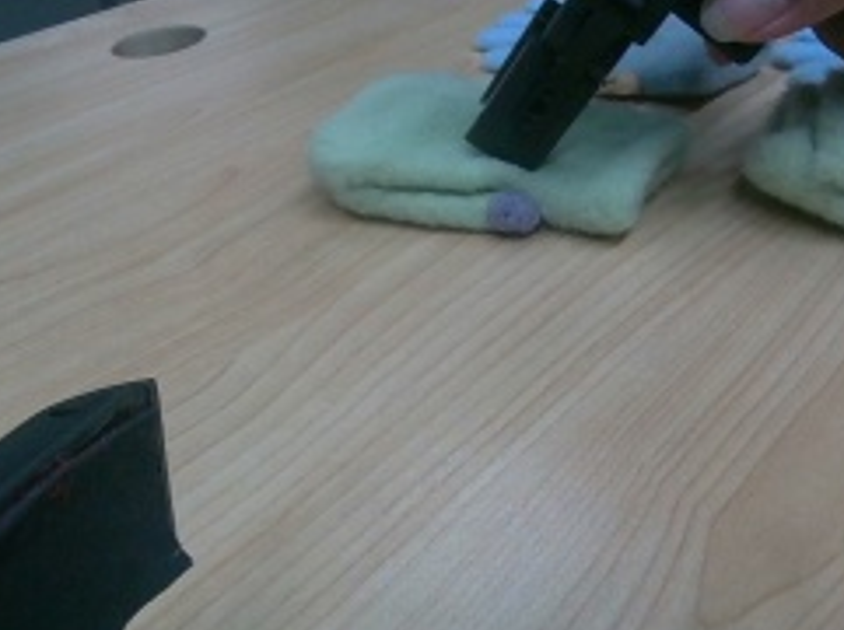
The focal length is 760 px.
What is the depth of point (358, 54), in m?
0.36
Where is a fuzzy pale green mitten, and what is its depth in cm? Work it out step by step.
Pixel: (397, 166)
Edge pixels: (315, 130), (658, 185)
Span in pixels = √((658 − 315)² + (185 − 130)²) = 347 px
Real span ≈ 10.9 cm
Depth = focal length × real span ÷ span in pixels = 760 × 10.9 ÷ 347 = 23.9 cm
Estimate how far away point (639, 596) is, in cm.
14.0
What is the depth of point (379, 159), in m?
0.23
